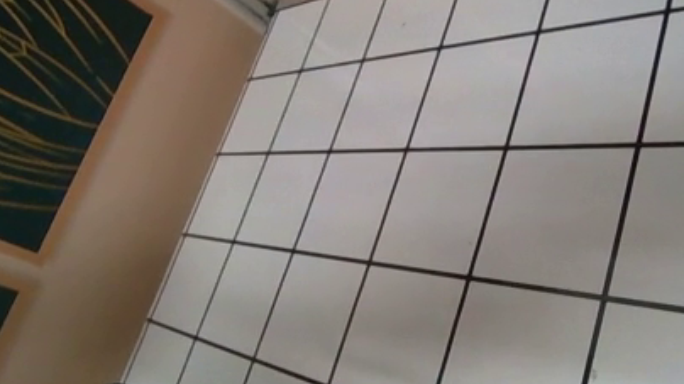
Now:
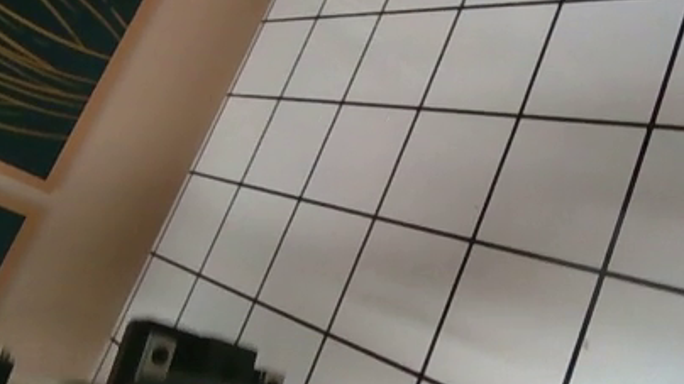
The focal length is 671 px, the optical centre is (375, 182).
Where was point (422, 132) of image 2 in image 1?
[410, 173]
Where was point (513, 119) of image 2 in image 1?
[500, 151]
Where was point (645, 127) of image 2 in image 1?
[633, 147]
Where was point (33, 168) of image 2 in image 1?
[23, 241]
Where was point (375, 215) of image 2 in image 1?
[369, 261]
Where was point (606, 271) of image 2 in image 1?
[608, 296]
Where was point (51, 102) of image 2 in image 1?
[40, 174]
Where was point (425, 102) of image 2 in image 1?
[412, 143]
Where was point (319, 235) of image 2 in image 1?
[314, 287]
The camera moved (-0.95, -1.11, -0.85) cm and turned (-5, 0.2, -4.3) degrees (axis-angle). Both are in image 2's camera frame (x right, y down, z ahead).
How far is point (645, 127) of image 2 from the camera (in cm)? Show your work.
Same point in image 1: (633, 147)
Lens distortion: small
With the camera's turn undone = (633, 147) rotated by (5, -0.2, 4.3) degrees = (636, 108)
Disparity in y = 108 - 127 = -19 px
Pixels from centre = 108 - 182 = -74 px
Depth = (focal length * move down - pixels from centre * move ahead) / disparity = (671 * (-1.11) - (-74) * (-0.85)) / (-19) = (-744.81 - 62.9) / (-19) = -807.71 / (-19) = 42.5 cm
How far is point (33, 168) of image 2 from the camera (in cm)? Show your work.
Same point in image 1: (23, 241)
Lens distortion: small
With the camera's turn undone = (23, 241) rotated by (5, -0.2, 4.3) degrees = (20, 156)
Disparity in x = 20 - 33 = -13 px
Pixels from centre = 20 - 375 = -355 px
Depth = (focal length * move right - pixels from centre * move ahead) / disparity = (671 * (-0.95) - (-355) * (-0.85)) / (-13) = (-637.45 - 301.75) / (-13) = -939.2 / (-13) = 72.2 cm
